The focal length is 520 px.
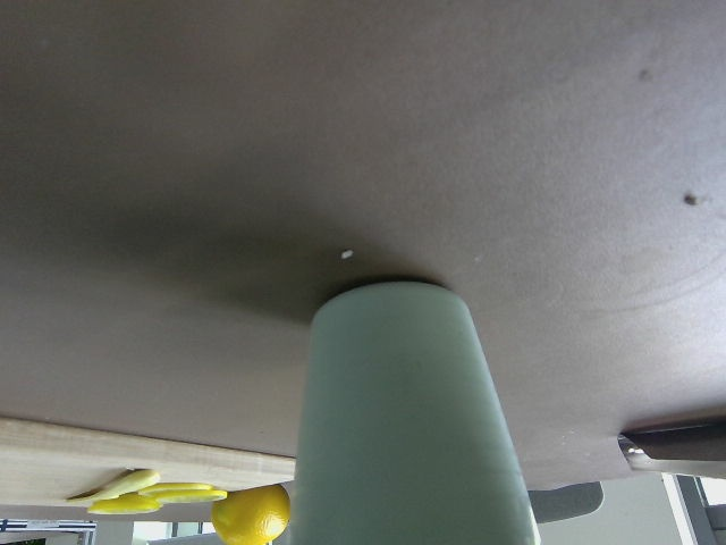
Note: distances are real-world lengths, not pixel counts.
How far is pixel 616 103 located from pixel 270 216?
3.34 inches

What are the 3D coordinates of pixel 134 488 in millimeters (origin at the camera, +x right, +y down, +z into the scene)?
(-163, 155, 372)

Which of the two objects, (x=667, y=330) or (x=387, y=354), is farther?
(x=667, y=330)

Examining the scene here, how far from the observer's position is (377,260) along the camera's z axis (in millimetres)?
162

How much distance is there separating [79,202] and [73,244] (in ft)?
0.07

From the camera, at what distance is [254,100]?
0.337ft

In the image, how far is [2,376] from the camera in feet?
0.75

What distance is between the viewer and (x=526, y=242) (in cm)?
15.8

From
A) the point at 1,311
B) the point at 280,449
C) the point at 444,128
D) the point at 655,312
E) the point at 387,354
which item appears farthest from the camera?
the point at 280,449

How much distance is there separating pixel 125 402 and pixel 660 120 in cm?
26.8

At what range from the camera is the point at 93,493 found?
0.43 metres

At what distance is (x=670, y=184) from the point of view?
0.447ft

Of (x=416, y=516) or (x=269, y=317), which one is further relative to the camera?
(x=269, y=317)

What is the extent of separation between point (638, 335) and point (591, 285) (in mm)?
69

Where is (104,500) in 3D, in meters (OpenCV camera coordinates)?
(-0.219, 0.194, 0.442)

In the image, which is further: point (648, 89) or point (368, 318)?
point (368, 318)

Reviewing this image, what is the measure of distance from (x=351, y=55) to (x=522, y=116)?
0.04m

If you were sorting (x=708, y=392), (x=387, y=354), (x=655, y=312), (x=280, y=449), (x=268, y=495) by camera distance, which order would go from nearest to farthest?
(x=387, y=354) → (x=655, y=312) → (x=708, y=392) → (x=280, y=449) → (x=268, y=495)

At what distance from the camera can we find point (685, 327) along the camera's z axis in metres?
0.23

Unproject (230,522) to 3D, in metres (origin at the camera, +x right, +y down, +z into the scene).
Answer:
(-0.123, 0.232, 0.483)

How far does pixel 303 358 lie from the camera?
0.23 metres

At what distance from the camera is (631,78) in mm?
104

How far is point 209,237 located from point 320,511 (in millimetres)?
79
